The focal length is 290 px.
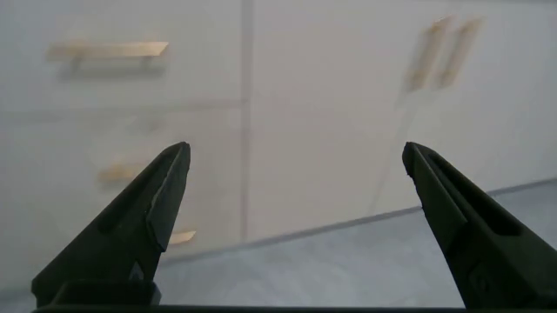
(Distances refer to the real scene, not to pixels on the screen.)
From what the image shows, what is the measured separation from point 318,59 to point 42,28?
1.447 feet

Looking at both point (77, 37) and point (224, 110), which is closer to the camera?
point (77, 37)

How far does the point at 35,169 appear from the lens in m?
0.522

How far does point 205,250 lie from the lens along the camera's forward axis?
0.861m

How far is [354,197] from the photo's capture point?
906mm

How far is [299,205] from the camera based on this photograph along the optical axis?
852 millimetres

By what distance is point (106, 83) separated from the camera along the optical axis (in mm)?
462

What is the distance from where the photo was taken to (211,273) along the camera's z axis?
81.3 centimetres

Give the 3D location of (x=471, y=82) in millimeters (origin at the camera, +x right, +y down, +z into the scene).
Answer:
(502, -194, 733)

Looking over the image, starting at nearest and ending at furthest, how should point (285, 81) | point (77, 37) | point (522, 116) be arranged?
1. point (77, 37)
2. point (285, 81)
3. point (522, 116)

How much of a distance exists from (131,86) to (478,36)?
29.02 inches

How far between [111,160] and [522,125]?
3.945ft

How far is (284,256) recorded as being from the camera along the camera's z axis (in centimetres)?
87.2

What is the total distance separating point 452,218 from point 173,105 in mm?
513

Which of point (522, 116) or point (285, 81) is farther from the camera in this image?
point (522, 116)

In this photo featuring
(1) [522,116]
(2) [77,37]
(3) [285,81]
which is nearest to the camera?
(2) [77,37]

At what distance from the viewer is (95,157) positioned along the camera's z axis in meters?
0.544

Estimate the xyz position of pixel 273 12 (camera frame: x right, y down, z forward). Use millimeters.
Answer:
(-7, -241, 473)

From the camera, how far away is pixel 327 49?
0.552 metres

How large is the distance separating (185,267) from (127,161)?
0.402m

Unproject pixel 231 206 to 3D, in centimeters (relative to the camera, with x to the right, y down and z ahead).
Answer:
(-12.7, 13.5, 76.8)

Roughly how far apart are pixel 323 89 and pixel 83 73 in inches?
17.14
